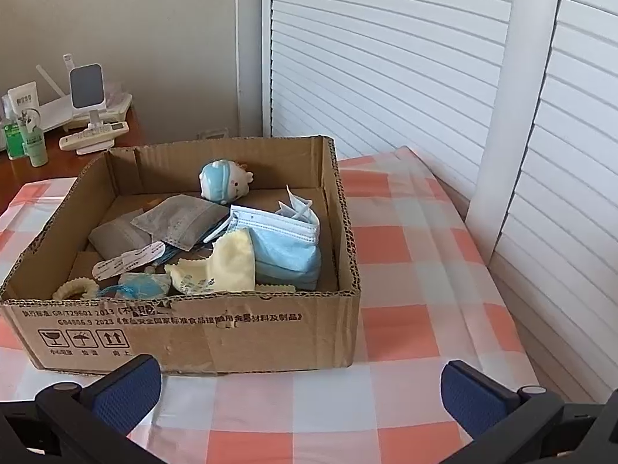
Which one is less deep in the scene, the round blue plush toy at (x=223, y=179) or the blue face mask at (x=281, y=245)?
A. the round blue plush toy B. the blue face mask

B

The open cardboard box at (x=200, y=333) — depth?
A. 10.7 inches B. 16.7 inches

A

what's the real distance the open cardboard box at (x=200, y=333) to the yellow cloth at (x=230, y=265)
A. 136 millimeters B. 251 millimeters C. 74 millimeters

C

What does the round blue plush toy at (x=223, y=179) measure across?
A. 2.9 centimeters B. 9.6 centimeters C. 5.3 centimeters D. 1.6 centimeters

C

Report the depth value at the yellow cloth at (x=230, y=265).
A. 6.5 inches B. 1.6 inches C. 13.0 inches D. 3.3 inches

C

